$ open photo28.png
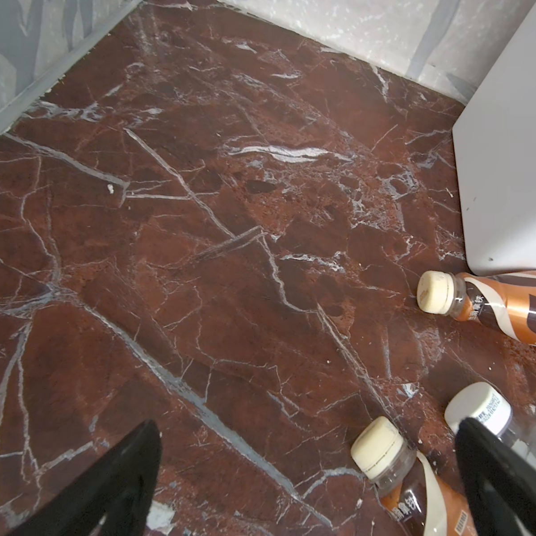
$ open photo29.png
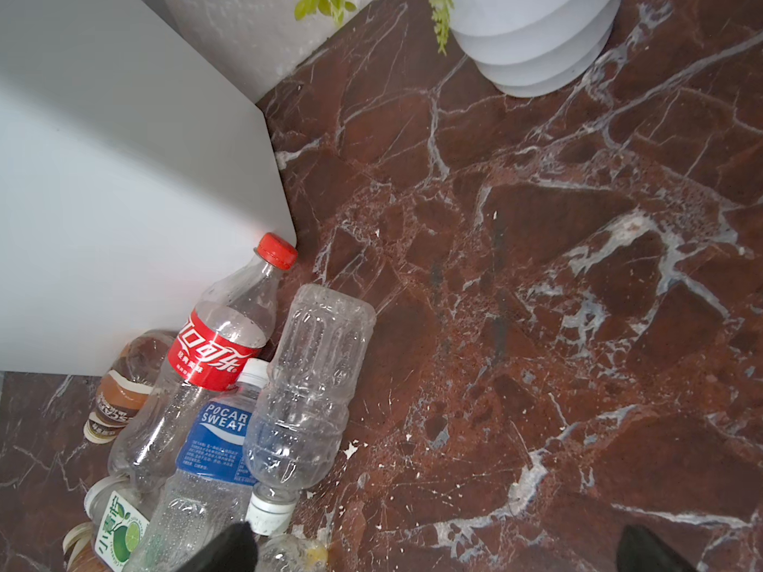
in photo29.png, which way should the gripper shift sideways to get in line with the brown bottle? left
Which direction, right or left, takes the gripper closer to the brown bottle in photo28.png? right
